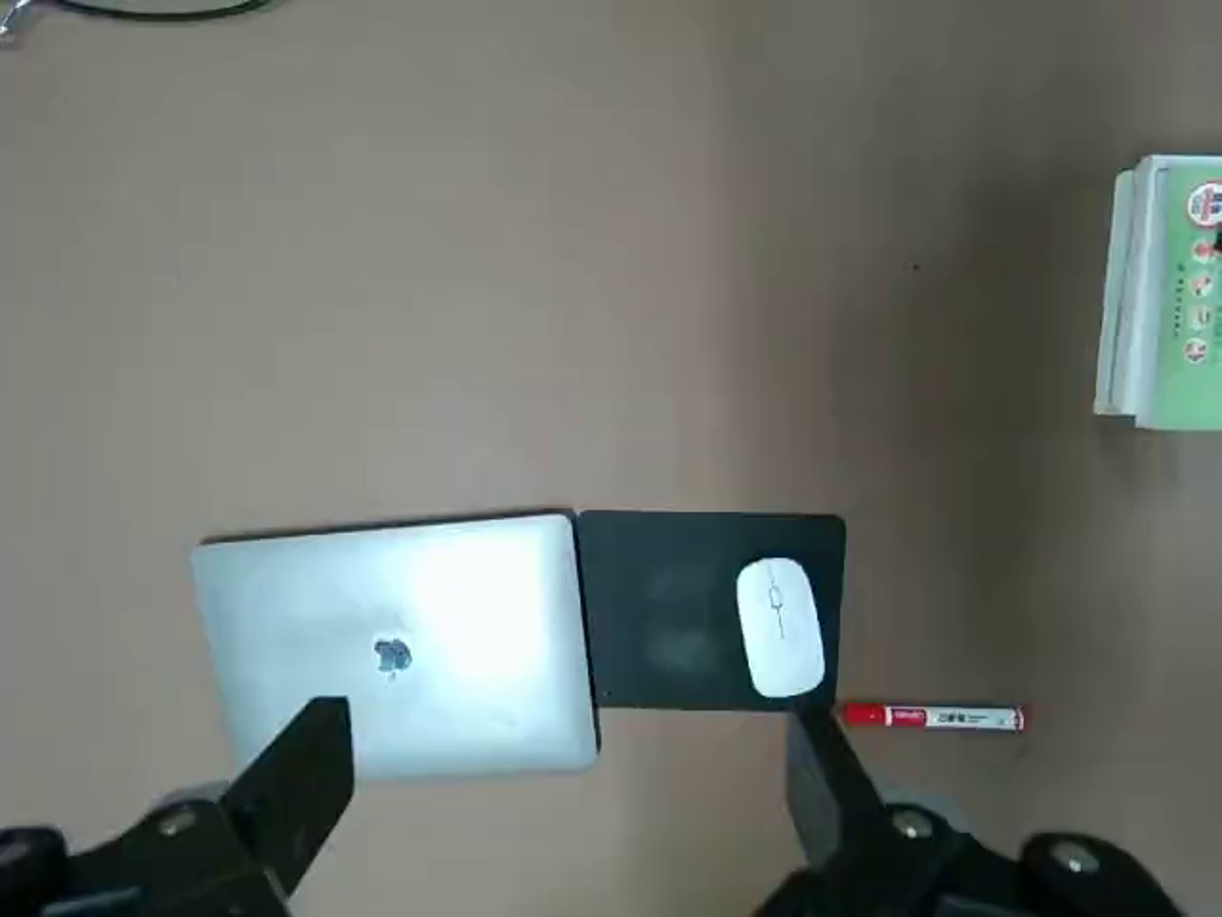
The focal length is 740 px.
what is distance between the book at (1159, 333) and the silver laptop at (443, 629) 56cm.
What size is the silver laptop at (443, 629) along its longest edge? 31cm.
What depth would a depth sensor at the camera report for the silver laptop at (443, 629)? 59cm.
